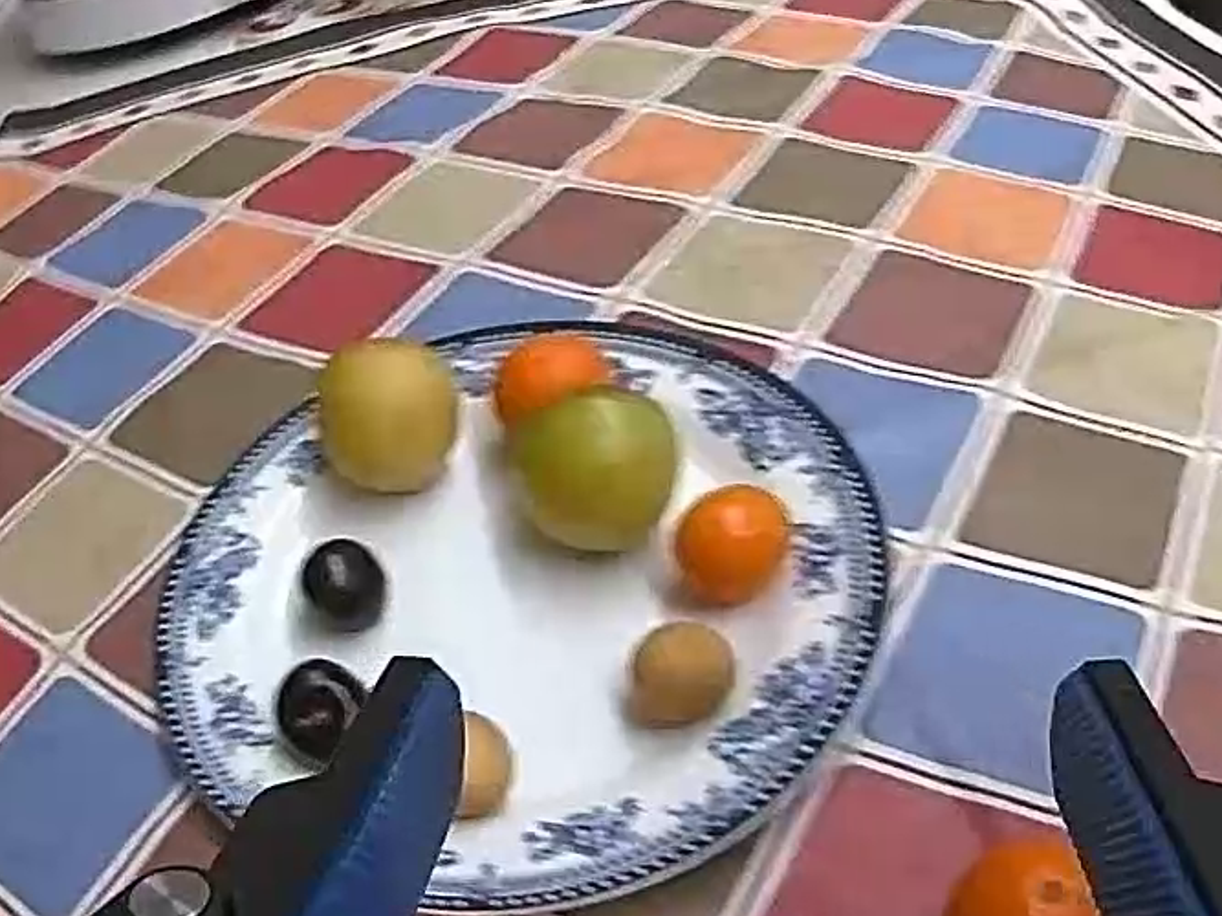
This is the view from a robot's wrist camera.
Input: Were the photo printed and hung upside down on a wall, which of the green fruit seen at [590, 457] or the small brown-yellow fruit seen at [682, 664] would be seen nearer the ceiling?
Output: the small brown-yellow fruit
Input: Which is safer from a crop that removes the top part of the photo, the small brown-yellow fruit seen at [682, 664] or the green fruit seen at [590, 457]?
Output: the small brown-yellow fruit
